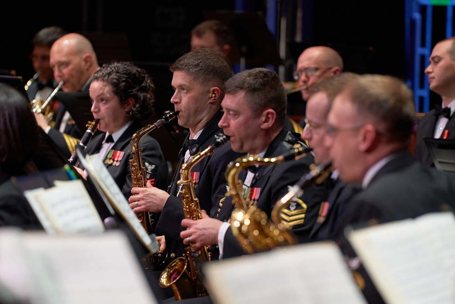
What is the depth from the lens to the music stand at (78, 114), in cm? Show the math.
Edges: (57, 93), (84, 132)
Actual size across the line of sight ≈ 34.9 cm
Size in pixels = √((84 − 57)² + (132 − 93)²) = 47 px
Focal length ≈ 1170 px
Depth = focal length × actual size ÷ size in pixels = 1170 × 34.9 ÷ 47 = 868.8 cm
